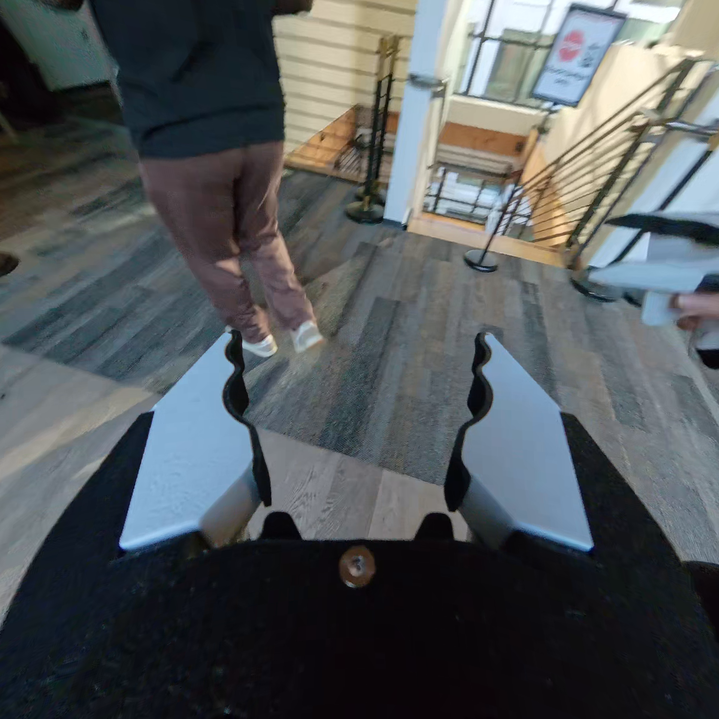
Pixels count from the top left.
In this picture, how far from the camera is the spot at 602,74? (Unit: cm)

276.3

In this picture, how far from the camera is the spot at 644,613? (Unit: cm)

4.8

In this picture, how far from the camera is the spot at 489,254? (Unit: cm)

219.2

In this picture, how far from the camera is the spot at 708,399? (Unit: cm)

153.7

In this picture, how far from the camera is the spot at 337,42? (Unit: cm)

304.3

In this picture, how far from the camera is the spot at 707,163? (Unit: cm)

161.5

